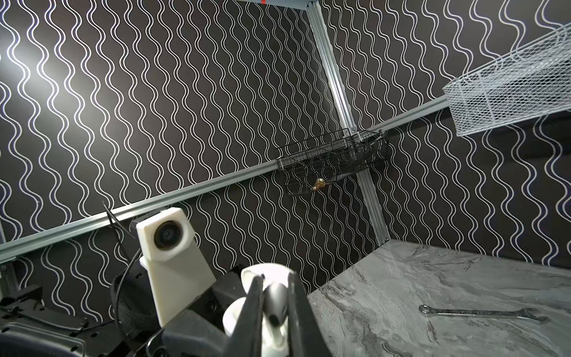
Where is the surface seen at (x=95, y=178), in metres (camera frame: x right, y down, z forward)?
(-0.440, 0.013, 0.489)

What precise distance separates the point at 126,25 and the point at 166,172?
39.8cm

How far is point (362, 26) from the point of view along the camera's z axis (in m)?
0.686

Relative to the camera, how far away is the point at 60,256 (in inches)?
17.64

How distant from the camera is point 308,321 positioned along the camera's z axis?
6.6cm

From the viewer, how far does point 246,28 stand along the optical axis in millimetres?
697

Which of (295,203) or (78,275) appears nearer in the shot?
(78,275)

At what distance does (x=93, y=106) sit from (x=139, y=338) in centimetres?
54.3

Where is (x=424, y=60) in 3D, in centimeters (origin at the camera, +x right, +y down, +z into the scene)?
(42.1, -29.8, 56.1)

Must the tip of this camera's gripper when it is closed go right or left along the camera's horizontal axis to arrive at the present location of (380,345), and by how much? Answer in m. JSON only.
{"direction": "right", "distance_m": 0.201}

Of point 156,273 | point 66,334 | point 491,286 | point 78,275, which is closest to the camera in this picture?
point 156,273

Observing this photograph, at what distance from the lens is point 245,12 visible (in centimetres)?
70.4

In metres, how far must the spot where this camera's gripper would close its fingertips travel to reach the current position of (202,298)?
0.095

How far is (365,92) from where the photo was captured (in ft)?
2.434

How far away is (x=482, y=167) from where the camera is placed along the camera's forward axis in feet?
1.679

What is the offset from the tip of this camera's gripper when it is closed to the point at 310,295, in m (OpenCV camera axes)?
(0.105, 0.291, 0.502)

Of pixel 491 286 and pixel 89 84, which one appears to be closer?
pixel 491 286

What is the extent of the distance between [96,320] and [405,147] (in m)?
0.961

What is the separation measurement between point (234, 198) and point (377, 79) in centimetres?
61.5

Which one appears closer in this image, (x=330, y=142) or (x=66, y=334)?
(x=66, y=334)

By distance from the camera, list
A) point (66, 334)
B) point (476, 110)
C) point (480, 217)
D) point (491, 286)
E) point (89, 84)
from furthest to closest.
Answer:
1. point (480, 217)
2. point (89, 84)
3. point (491, 286)
4. point (476, 110)
5. point (66, 334)

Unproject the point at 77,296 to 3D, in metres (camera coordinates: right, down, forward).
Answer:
(-0.447, 0.261, 0.451)

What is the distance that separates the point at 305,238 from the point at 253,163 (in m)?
0.306

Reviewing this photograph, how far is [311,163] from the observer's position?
72.6cm

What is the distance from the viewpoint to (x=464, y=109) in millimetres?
401

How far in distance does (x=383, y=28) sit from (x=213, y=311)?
0.815 meters

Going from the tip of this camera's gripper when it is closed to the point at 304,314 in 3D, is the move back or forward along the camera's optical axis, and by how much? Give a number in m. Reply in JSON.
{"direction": "back", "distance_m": 0.026}
